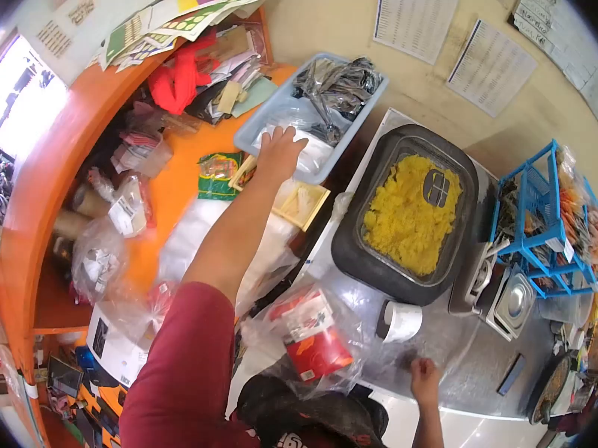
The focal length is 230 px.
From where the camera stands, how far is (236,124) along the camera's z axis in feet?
2.392

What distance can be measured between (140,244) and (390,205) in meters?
0.749

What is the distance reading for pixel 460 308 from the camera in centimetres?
52.0

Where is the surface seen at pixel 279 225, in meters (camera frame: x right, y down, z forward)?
(-0.049, 0.005, 0.585)

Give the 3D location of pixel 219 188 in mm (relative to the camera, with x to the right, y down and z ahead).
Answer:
(-217, -98, 601)

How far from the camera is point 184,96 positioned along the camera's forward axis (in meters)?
0.472

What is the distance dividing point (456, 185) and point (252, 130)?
61.7 centimetres

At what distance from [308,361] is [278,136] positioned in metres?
0.477

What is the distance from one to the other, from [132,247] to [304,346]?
23.71 inches

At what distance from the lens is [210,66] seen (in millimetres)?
557

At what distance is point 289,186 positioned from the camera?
57.8cm

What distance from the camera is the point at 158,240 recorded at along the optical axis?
0.636 m

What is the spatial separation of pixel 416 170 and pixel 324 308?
0.453m

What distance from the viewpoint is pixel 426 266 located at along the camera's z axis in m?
0.509

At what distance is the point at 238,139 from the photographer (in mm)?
602

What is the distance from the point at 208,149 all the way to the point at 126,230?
384mm

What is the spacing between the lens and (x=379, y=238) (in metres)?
0.531

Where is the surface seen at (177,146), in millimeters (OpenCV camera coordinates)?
(-430, -273, 700)
